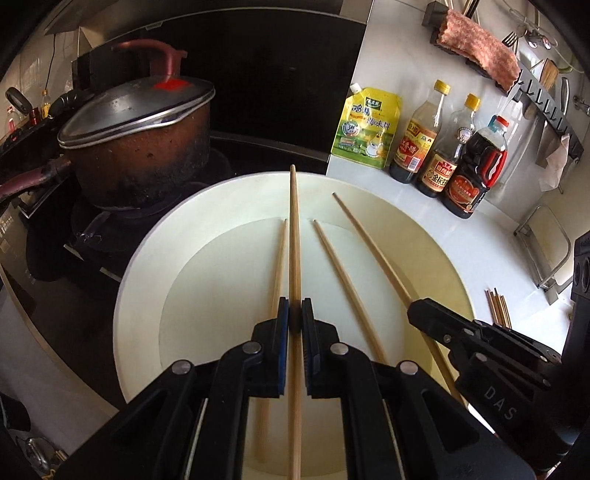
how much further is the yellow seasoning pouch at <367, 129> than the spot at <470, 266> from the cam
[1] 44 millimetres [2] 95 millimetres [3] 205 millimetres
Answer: [2]
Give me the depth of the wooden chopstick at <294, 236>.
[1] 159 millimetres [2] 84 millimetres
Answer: [1]
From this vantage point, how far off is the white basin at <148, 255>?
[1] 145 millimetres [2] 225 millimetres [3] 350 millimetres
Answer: [1]
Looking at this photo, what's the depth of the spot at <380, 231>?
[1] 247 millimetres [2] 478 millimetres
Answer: [1]
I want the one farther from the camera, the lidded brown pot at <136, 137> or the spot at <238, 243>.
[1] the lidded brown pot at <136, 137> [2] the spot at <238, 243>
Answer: [2]
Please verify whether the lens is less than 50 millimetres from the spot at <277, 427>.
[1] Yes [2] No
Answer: [2]
